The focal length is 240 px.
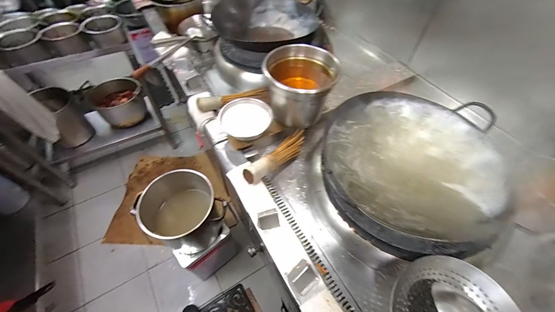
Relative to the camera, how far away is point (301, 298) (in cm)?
52.8

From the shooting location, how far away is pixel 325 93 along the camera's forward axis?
72.7cm

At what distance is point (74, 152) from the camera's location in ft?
4.847

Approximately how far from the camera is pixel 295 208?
2.374 feet

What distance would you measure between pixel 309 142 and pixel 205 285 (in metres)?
0.953

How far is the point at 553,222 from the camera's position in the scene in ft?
1.981

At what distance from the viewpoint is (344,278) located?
60.9 cm

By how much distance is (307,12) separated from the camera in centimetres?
103.5

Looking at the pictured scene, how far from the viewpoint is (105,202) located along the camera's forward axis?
4.862 ft

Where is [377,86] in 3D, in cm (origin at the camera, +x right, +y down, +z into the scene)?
(41.6, -29.0, 98.5)

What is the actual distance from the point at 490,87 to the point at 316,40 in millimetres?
917

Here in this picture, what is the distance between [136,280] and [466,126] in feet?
5.169

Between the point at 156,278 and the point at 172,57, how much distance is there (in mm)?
1109

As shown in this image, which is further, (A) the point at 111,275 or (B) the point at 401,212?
(A) the point at 111,275

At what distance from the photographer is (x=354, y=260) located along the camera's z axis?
64.4cm

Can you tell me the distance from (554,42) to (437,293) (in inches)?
46.57

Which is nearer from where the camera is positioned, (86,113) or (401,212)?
(401,212)

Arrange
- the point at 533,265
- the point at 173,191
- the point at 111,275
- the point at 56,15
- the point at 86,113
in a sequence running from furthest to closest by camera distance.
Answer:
the point at 86,113 > the point at 111,275 > the point at 56,15 > the point at 173,191 > the point at 533,265

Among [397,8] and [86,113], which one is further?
[86,113]

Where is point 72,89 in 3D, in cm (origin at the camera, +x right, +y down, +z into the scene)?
(-155.9, -50.8, 179.0)

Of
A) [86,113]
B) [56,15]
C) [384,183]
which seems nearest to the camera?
[384,183]

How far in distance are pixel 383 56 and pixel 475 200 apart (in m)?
0.845

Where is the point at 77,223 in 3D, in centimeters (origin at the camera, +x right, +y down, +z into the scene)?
(-117.3, 39.6, 138.6)
